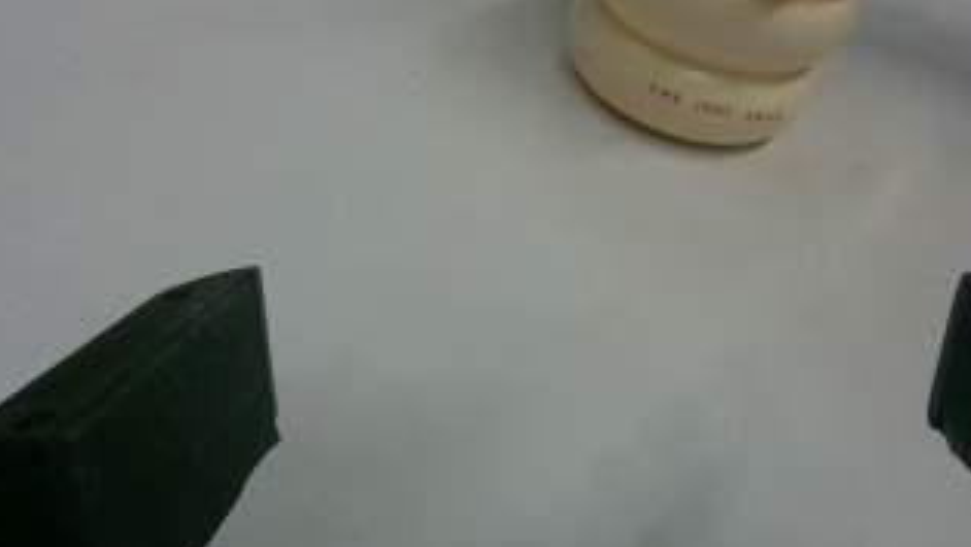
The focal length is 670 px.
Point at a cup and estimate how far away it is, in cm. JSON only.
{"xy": [725, 16], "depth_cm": 21.7}
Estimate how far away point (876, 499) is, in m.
0.171
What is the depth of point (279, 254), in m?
0.183
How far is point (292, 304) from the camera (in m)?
0.173
